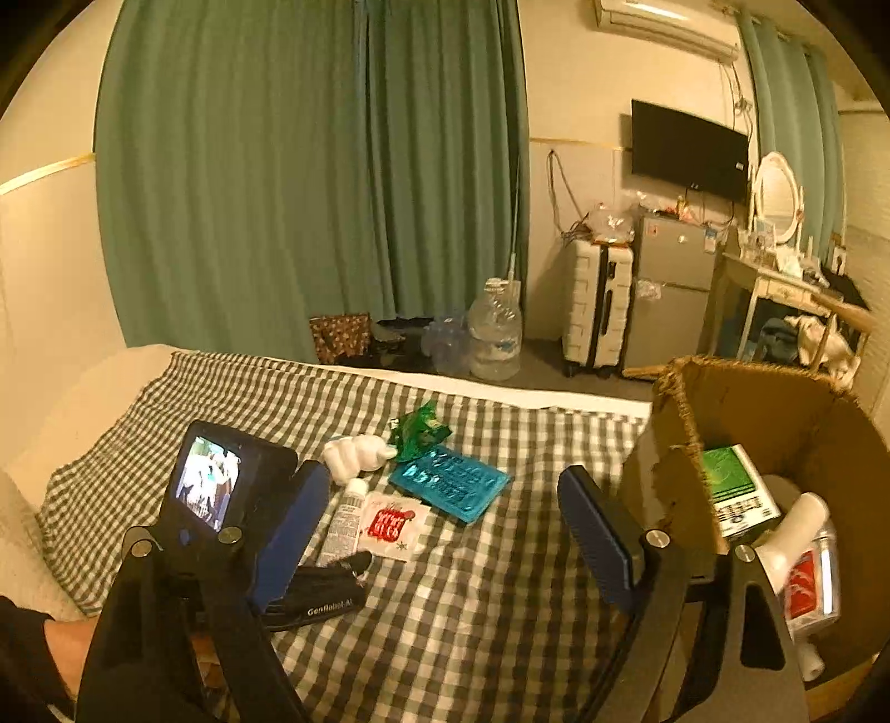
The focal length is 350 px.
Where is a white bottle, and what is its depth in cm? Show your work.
Location: (495, 317)
Opposite edges: (469, 329), (522, 329)
Size in pixels = 522 - 469 = 53 px
Physical size ≈ 23.9 cm
Depth = focal length * physical size / size in pixels = 350 * 23.9 / 53 = 157.8 cm
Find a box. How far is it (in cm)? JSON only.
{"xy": [666, 475], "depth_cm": 14.7}
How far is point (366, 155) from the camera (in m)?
1.72
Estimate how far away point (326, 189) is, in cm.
149.4
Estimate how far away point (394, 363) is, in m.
1.67
